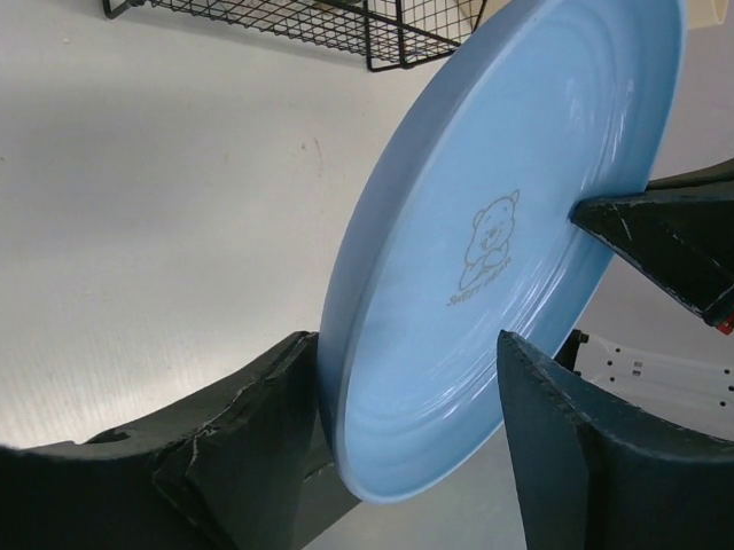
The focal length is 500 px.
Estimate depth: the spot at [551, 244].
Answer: around 0.230 metres
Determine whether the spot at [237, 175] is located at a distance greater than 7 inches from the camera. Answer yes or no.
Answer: yes
